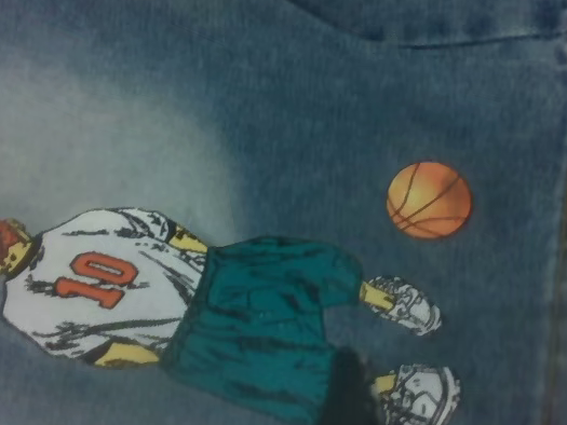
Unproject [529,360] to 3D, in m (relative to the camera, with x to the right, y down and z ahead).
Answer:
(0.070, 0.042, 0.187)

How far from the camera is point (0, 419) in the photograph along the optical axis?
19.8cm

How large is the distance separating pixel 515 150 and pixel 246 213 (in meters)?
0.084

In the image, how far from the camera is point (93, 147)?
214 mm

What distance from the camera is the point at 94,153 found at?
8.39 inches

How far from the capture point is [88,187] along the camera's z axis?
0.211 meters

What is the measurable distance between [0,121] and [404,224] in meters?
0.134

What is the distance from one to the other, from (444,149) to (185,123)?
8.2 centimetres

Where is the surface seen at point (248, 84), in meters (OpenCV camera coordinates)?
(-0.011, -0.042, 0.214)

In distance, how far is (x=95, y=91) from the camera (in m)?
0.217

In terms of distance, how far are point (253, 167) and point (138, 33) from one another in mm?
59

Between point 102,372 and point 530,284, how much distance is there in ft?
0.425

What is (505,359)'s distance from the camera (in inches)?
7.42

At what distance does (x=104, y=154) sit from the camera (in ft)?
0.698

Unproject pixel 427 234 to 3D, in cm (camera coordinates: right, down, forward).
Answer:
(4.4, 0.7, 20.0)

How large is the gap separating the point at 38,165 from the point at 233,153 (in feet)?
0.207

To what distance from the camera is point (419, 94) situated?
21.0 centimetres

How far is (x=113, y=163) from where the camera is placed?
8.34 inches
